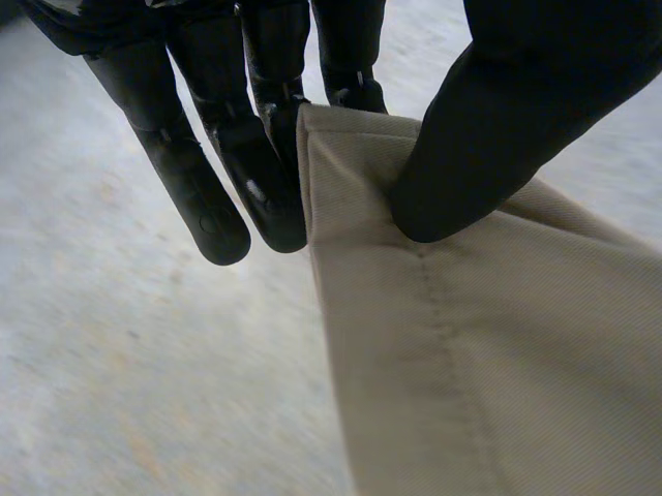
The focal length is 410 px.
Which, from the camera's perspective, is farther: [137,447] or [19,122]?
[19,122]

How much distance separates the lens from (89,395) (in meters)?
0.57

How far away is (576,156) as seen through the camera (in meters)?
0.67

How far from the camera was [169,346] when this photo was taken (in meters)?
0.59

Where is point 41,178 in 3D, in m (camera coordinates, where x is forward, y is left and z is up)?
(0.819, 0.591, 0.150)

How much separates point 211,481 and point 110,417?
17.5 cm

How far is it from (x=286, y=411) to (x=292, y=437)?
0.107 feet

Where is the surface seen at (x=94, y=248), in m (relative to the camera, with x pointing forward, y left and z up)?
(0.708, 0.417, 0.005)

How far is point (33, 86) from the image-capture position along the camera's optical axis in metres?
0.96

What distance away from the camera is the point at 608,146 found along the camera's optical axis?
0.67 metres

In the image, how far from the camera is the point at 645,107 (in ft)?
2.28

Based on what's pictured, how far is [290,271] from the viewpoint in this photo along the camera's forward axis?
631 mm

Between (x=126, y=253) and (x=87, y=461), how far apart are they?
12.59 inches

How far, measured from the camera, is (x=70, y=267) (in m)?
0.69

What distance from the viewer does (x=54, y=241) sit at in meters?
0.73

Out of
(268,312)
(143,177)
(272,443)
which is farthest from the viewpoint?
(143,177)

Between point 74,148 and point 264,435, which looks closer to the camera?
point 264,435

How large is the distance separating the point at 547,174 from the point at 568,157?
50 millimetres

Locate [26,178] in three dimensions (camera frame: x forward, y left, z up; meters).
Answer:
(0.825, 0.627, 0.151)

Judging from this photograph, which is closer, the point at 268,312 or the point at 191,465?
the point at 191,465

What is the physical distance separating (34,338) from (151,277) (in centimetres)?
19.9

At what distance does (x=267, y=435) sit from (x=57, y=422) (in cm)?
30.3

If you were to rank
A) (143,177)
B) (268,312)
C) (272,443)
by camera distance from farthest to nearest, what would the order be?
1. (143,177)
2. (268,312)
3. (272,443)
